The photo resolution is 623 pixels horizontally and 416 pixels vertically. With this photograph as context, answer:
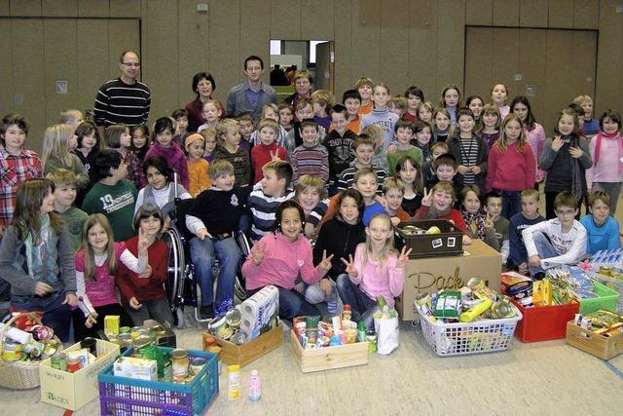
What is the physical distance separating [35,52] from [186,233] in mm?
5986

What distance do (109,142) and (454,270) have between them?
2.91m

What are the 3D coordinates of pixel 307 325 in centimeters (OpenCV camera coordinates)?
(-3, 71, 395)

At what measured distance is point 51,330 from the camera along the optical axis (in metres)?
3.77

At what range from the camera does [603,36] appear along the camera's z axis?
34.0ft

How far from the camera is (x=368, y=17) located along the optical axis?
32.0 ft

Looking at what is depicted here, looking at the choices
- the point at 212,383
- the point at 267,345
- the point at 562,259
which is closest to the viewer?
the point at 212,383

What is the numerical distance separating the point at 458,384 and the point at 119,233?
2.62 meters

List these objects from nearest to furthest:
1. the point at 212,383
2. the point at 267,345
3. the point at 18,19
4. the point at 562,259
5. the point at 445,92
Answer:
1. the point at 212,383
2. the point at 267,345
3. the point at 562,259
4. the point at 445,92
5. the point at 18,19

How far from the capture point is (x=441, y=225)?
4.73 m

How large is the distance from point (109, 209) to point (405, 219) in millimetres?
2209

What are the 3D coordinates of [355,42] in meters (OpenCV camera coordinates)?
(0.66, -2.46, 9.80)

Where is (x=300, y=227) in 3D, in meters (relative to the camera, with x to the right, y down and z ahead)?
(-0.07, 0.13, 4.37)

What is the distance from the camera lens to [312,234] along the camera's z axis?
15.7ft

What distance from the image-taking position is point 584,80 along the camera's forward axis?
10.4 meters

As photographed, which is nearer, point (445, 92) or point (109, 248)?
point (109, 248)

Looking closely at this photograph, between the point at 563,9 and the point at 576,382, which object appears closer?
the point at 576,382

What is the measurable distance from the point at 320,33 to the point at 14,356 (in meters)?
7.23

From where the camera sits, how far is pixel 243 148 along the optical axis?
5758mm

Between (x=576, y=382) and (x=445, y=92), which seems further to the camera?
(x=445, y=92)

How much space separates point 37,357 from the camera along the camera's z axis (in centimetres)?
363

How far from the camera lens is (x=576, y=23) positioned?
10242 millimetres

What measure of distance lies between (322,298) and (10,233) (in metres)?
2.03
